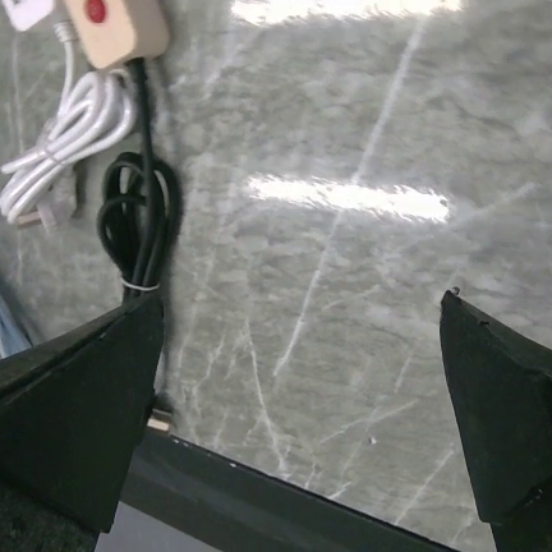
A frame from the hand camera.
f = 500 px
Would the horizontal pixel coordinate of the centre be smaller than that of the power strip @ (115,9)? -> No
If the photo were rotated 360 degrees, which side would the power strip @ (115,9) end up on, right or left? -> Left
